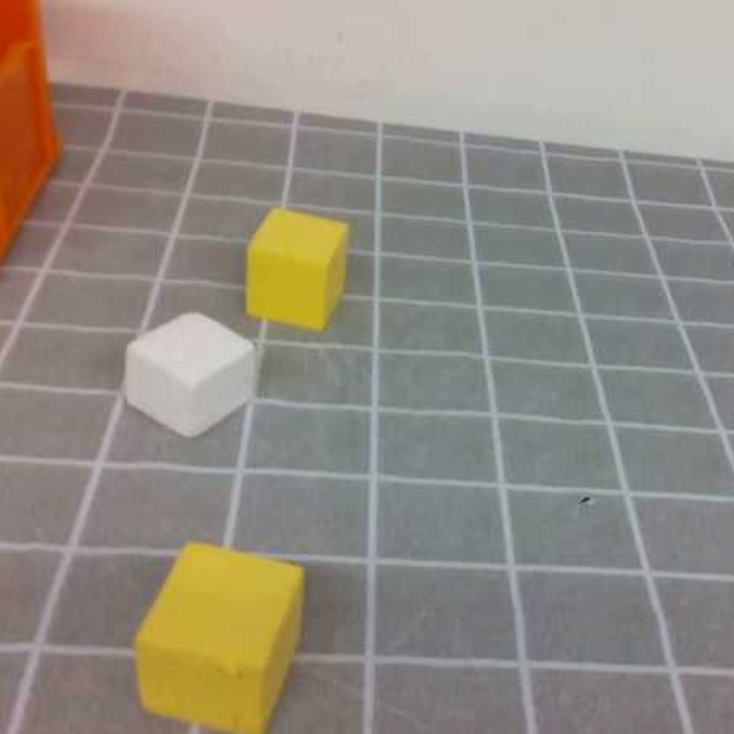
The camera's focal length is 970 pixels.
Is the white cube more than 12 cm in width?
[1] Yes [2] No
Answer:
[2]
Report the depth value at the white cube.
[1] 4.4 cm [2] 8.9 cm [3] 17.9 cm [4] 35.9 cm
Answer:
[4]
